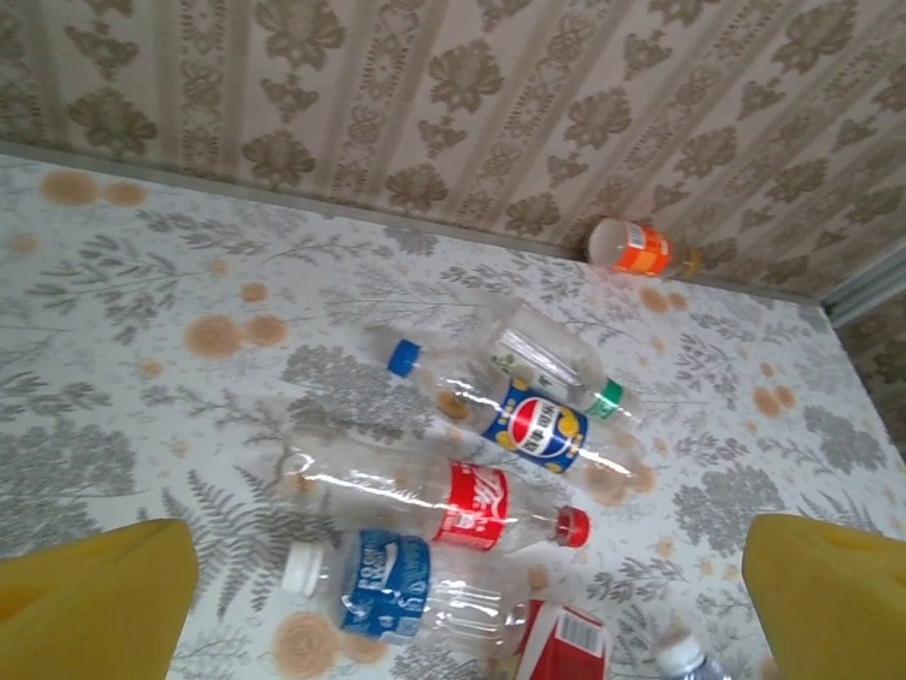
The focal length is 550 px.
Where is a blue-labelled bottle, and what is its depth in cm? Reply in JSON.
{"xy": [394, 588], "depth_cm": 33.6}
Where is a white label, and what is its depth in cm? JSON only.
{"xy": [576, 631], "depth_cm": 36.2}
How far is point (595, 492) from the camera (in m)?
0.503
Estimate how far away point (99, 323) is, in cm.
41.2
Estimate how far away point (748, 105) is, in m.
0.539
